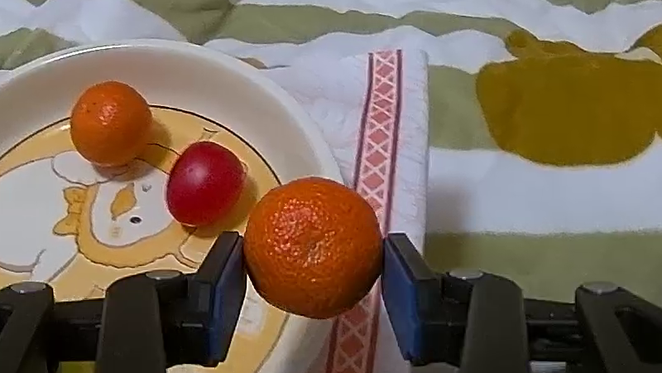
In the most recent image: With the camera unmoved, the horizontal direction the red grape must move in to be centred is right.
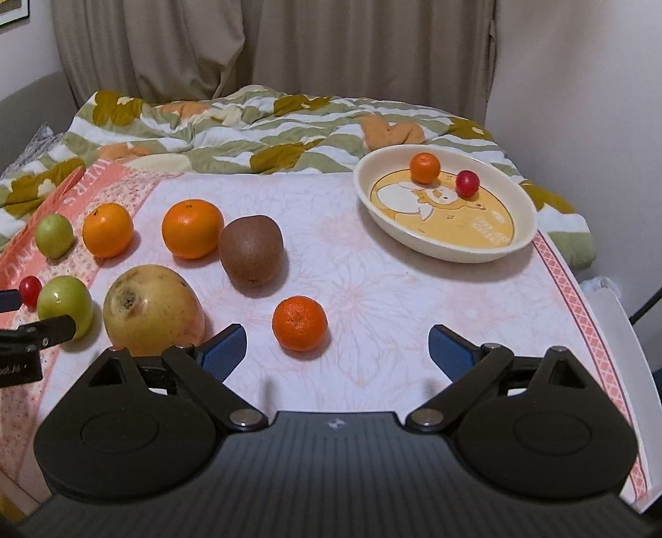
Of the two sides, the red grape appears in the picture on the right.
